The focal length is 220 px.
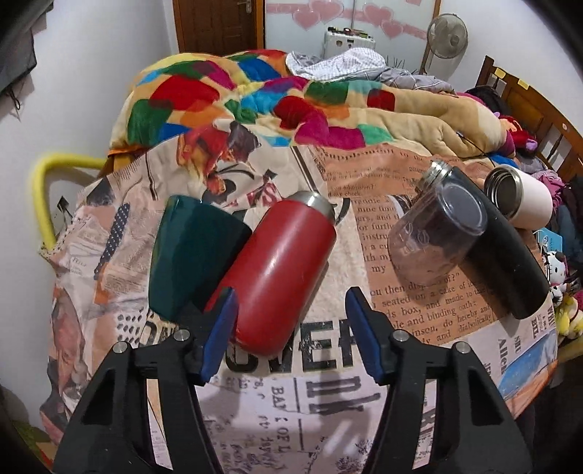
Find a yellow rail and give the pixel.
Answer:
(40, 189)

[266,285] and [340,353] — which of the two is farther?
[340,353]

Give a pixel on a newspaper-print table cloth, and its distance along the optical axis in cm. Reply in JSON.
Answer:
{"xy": [328, 419], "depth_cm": 12.9}

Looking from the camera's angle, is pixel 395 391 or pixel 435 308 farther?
pixel 435 308

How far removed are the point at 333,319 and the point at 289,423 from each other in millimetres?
96

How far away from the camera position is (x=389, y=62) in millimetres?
1402

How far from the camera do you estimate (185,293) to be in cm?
13.5

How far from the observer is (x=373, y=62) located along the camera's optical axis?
0.590 meters

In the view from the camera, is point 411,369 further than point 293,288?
No

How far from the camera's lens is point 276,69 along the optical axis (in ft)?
2.153

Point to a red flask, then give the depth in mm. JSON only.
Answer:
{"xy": [280, 269], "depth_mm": 139}

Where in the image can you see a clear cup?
(437, 240)

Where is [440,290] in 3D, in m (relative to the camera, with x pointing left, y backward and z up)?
(-0.146, -0.181, -0.055)

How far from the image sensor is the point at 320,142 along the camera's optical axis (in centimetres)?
40.4

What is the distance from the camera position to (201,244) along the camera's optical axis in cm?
13.9

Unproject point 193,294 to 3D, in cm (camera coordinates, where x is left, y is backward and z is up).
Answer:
(6.8, -13.9, -4.0)

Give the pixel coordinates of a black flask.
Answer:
[506, 255]

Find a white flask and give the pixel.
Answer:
(521, 197)

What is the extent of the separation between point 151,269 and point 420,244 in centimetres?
20.5

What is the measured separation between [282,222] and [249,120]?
1.496ft

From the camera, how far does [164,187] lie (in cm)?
37.3

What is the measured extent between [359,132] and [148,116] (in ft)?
1.636

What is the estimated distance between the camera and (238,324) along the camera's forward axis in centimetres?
11.9
